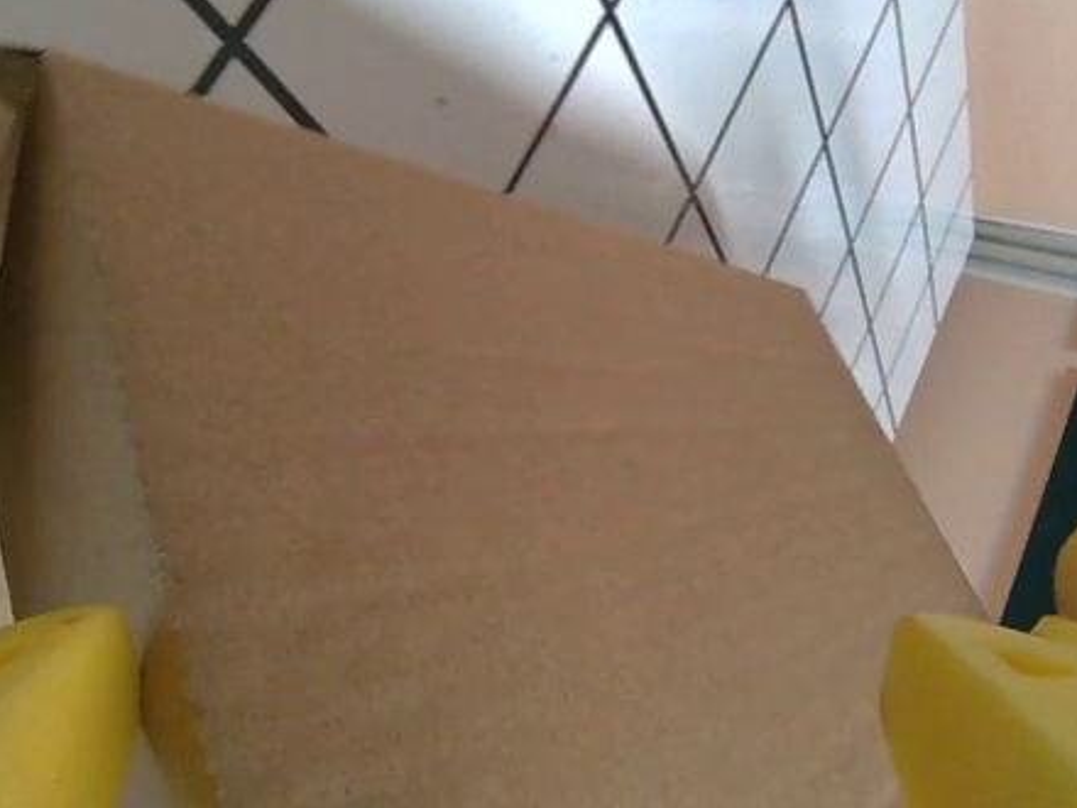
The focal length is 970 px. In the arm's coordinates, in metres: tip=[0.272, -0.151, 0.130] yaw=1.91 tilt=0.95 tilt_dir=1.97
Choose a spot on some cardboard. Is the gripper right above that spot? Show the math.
Cardboard: at (505, 520)
Where the gripper would land: (299, 547)
Gap right in the picture ≈ 0.037 m
Gap up in the picture ≈ -0.016 m, ignoring height (the point only appears above the landing spot because of the viewpoint)
Picture right, in the arm's axes = (cos(yaw), sin(yaw)) = (cos(1.91), sin(1.91)) = (-0.333, 0.943)
Picture up, in the arm's axes = (-sin(yaw), cos(yaw)) = (-0.943, -0.333)
Move = gap right · picture right + gap up · picture up = 0.037 · (-0.333, 0.943) + (-0.016) · (-0.943, -0.333) = (0.003, 0.040) m
New position = tip + move = (0.272, -0.151) + (0.003, 0.040) = (0.275, -0.111) m
Distance to move = √(0.003² + 0.040²) = 0.040 m
Lined up (within 0.02 m)? 0.040 ≥ 0.02, so no
